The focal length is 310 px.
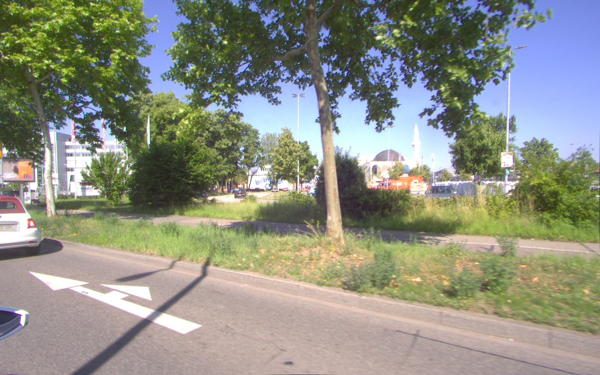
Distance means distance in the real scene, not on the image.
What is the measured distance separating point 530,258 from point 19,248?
1259 cm

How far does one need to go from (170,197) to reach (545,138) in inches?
1953

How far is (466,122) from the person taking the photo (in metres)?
6.20

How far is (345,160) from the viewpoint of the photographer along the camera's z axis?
1503 centimetres

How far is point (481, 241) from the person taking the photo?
902cm

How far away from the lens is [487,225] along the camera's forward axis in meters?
10.5

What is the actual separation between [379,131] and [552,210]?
22.0ft

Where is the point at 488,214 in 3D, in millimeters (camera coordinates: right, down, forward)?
(6682, 739, 10908)

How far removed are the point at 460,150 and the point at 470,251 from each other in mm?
27026

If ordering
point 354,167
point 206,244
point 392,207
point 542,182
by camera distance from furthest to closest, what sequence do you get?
point 354,167, point 392,207, point 542,182, point 206,244

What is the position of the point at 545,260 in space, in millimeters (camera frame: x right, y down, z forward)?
(4708, 1240, 5896)

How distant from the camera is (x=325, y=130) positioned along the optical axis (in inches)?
246

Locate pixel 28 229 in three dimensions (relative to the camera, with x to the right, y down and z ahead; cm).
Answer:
(-663, 86, 748)

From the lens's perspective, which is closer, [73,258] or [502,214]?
[73,258]

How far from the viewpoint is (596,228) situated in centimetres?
915

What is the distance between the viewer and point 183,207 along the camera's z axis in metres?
21.4

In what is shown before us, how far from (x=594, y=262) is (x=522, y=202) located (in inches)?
243

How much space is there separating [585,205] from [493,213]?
2.56 m

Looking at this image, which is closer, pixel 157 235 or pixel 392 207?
pixel 157 235

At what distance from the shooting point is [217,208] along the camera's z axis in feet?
59.2

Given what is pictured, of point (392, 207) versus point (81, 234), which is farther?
point (392, 207)

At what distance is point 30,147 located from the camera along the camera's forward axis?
73.0 feet

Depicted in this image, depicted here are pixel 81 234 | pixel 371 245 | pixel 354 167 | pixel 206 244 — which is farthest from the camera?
pixel 354 167
